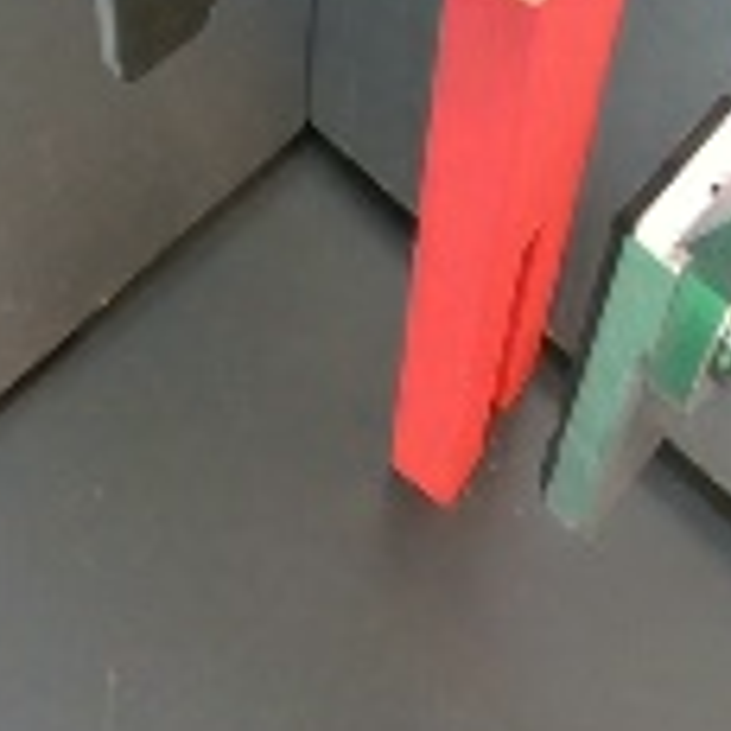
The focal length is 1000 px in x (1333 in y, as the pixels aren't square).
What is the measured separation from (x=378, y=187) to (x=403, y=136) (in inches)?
0.90

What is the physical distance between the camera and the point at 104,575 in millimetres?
317

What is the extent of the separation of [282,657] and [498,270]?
0.367 feet

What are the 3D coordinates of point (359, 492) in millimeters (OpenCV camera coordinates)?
(-3, 33, 338)

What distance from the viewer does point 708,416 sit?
0.338 meters

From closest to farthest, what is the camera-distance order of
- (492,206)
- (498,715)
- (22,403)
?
(492,206)
(498,715)
(22,403)

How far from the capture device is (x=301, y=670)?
0.306m

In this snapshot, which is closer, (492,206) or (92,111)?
(492,206)

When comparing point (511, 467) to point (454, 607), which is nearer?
point (454, 607)

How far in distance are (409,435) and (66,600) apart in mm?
118

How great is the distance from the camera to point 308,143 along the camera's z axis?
0.419 meters

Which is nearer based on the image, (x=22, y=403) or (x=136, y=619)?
(x=136, y=619)

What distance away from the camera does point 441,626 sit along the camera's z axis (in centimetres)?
31.7

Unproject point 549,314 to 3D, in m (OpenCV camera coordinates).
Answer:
(0.065, -0.013, 0.364)

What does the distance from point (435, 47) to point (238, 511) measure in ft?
0.514

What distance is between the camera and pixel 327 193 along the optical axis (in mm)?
406

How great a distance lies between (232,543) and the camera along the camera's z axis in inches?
12.83

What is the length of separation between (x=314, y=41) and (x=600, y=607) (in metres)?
0.206

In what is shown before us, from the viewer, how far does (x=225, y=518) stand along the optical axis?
330 millimetres

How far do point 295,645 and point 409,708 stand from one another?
0.126 ft

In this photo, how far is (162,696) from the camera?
11.73 inches

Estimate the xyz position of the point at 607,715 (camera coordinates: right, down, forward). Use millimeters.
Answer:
(73, 80, 306)

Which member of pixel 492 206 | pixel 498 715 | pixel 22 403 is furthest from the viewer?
pixel 22 403
